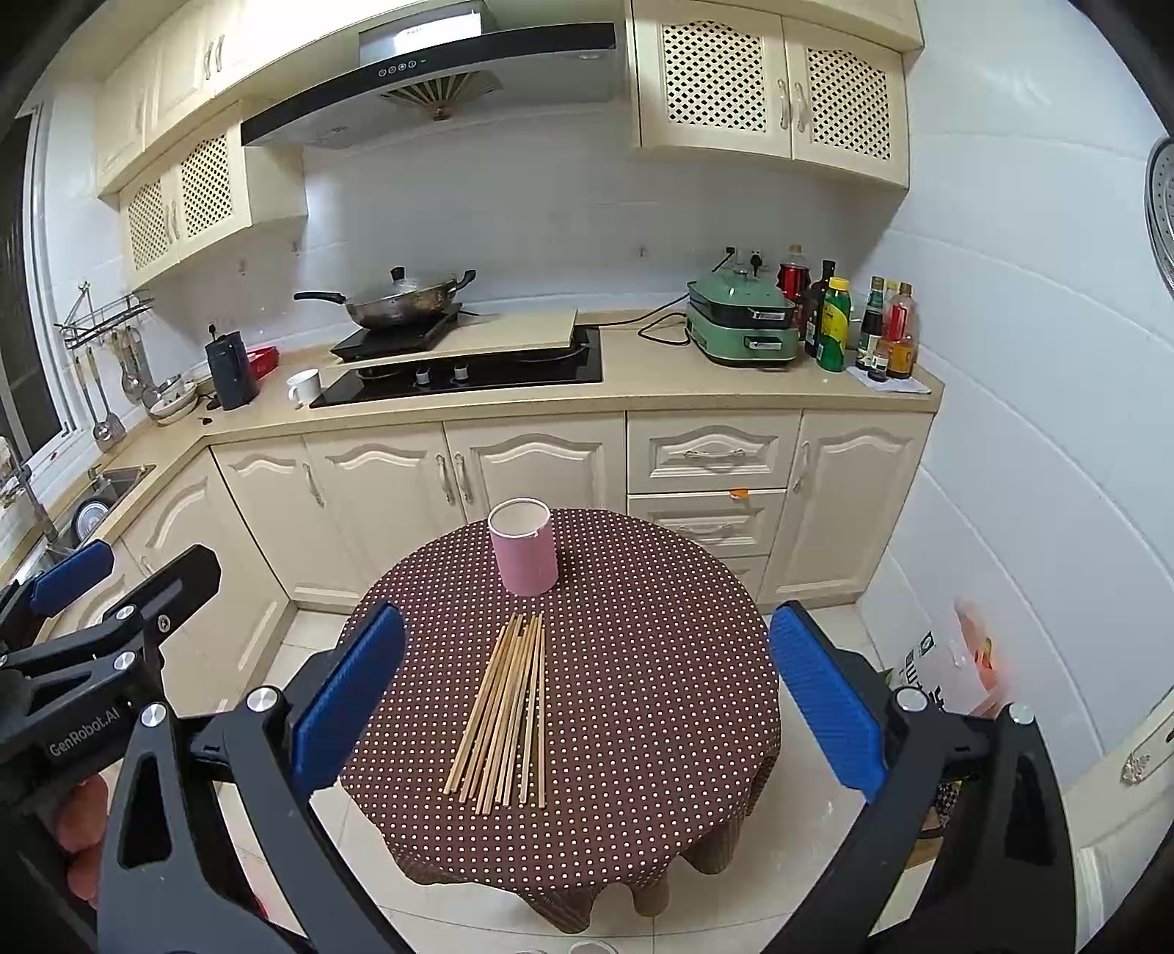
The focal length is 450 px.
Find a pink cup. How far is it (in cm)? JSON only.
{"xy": [519, 525], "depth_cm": 60.1}
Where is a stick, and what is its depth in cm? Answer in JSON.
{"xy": [491, 671], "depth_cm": 49.1}
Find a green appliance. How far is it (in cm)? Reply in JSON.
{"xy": [739, 319], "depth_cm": 94.6}
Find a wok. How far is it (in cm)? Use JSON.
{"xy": [413, 299], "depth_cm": 99.1}
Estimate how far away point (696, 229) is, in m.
1.196
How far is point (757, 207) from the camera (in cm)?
113.4
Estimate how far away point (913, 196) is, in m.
0.781
